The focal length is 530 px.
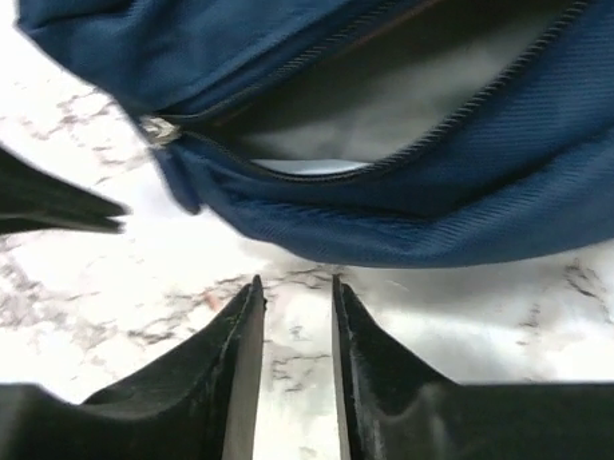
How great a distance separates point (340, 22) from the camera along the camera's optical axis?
97 mm

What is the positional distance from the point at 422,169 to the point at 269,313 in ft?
0.434

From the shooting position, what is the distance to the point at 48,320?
11.99 inches

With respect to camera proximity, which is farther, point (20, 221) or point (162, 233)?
point (162, 233)

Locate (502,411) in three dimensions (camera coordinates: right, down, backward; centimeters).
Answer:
(1.2, 1.2, -3.3)

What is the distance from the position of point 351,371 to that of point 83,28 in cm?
9.9

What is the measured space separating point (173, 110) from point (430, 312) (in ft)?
0.372

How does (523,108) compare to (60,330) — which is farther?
(60,330)

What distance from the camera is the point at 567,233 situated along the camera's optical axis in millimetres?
118

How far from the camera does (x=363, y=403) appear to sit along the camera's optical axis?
0.072 meters

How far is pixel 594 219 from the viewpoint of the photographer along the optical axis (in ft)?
0.377

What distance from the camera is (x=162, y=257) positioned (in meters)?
0.266

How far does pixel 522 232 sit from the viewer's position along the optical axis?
0.370 feet

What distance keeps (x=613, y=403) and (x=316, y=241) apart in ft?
0.351

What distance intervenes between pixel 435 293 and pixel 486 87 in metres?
0.105

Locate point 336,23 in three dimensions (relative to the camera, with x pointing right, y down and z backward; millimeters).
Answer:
(5, -38, -97)

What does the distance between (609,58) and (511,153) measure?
24mm

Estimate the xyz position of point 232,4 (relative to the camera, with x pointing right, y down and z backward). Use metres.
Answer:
(-0.015, -0.046, -0.107)

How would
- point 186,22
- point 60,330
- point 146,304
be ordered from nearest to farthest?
point 186,22, point 146,304, point 60,330

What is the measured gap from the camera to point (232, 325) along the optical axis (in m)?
0.112

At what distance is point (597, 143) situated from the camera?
0.101 m

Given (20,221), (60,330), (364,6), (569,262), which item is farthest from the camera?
(60,330)

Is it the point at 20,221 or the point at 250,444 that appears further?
the point at 20,221
